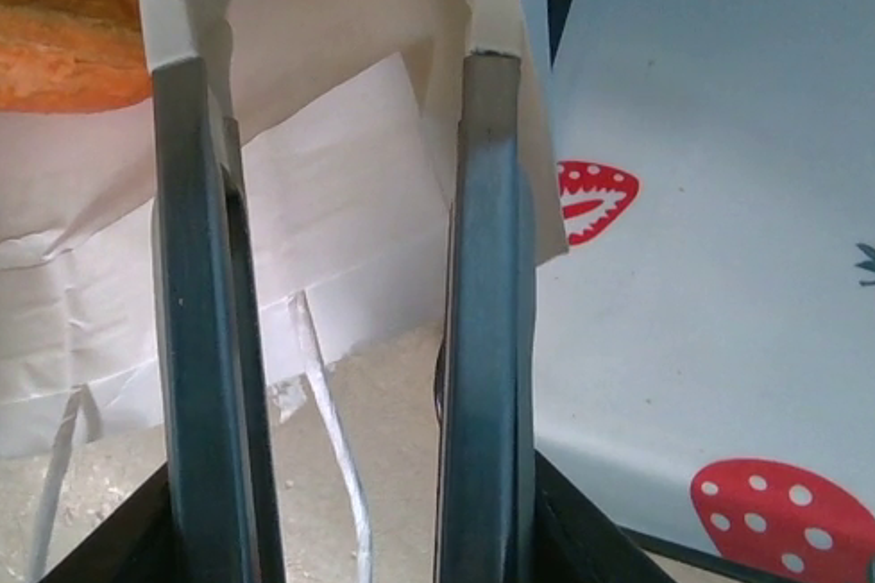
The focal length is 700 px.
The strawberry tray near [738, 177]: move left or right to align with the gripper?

Left.

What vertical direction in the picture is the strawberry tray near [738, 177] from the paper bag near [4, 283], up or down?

Up.

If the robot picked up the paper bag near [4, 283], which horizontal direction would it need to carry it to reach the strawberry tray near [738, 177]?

Right.

